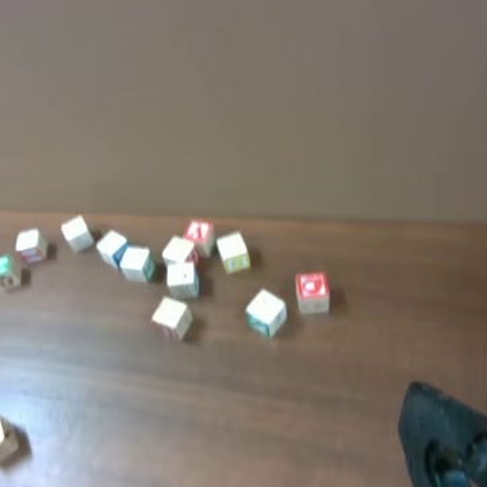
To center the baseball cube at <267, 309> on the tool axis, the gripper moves 7.6 cm to the right and 17.5 cm down.
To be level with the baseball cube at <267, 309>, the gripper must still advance 30.4 cm.
